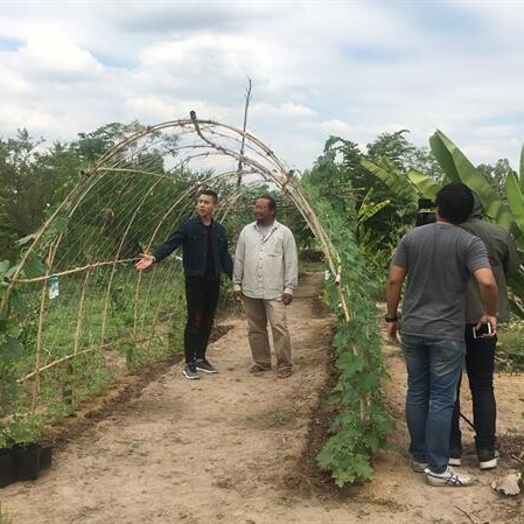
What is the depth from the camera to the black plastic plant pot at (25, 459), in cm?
456.2
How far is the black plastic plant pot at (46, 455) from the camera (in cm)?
473.8
